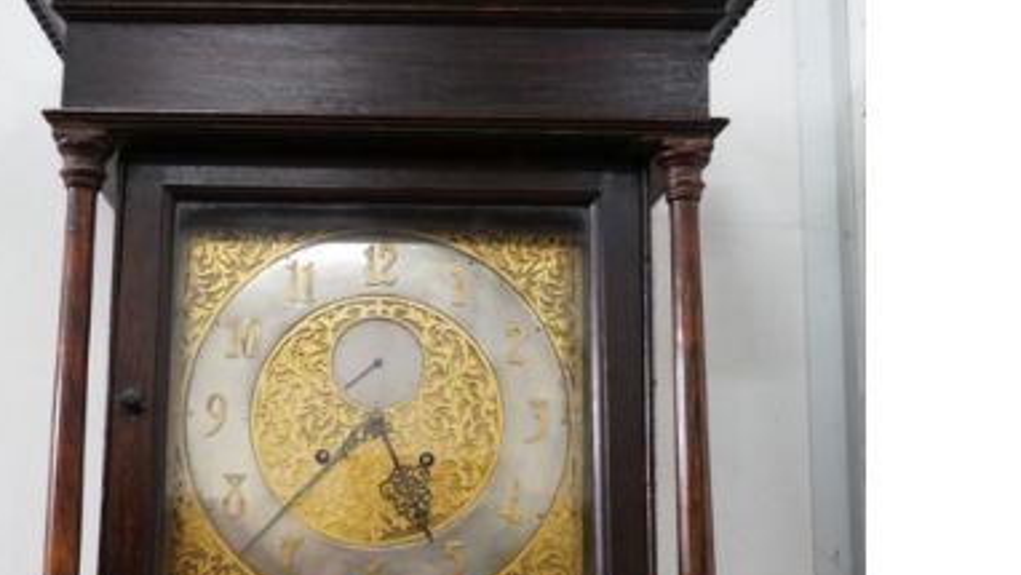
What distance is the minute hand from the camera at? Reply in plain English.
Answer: That's 1.31 m.
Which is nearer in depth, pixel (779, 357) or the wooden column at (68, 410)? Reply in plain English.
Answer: The wooden column at (68, 410), by the look of it.
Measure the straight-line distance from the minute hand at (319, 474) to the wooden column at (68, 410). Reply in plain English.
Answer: Looks like 0.18 m.
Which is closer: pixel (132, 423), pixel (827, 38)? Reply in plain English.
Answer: That's pixel (132, 423).
